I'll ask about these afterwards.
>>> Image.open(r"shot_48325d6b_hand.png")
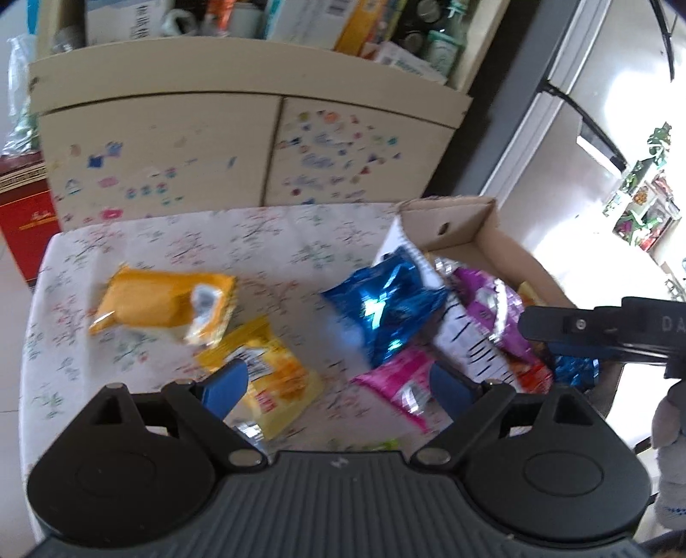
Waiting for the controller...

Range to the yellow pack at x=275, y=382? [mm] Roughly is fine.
220
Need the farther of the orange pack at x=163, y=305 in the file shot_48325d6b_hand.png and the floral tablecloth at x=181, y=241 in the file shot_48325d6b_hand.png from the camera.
floral tablecloth
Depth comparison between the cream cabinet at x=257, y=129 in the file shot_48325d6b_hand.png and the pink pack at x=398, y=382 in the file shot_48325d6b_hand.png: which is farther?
cream cabinet
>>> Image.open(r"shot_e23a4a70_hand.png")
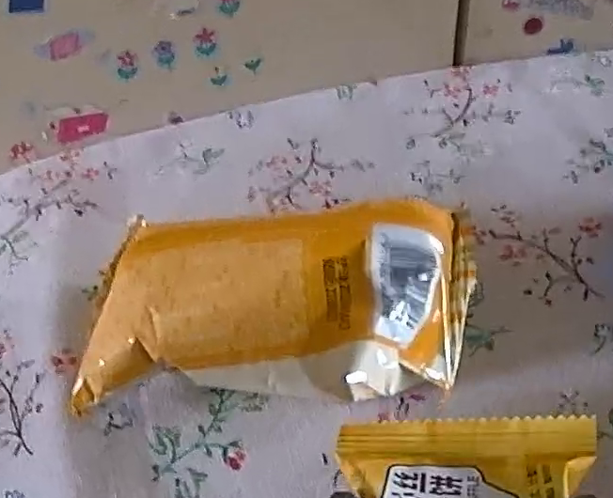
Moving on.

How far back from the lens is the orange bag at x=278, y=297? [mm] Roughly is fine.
187
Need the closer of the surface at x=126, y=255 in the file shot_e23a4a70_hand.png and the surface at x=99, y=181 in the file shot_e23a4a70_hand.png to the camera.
surface at x=126, y=255 in the file shot_e23a4a70_hand.png
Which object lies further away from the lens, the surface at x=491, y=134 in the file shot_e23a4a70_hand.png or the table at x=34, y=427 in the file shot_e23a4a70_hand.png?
surface at x=491, y=134 in the file shot_e23a4a70_hand.png
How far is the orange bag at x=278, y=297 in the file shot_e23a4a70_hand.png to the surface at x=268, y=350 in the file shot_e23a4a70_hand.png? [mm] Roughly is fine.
15
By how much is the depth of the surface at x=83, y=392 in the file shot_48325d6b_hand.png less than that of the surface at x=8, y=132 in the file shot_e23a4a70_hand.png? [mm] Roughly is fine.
136
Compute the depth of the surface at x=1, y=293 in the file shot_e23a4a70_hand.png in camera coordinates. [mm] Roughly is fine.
264
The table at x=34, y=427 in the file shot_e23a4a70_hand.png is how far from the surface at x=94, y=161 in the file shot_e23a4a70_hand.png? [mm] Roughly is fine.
147
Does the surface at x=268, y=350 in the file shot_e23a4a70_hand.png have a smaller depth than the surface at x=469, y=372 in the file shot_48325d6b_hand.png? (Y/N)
Y
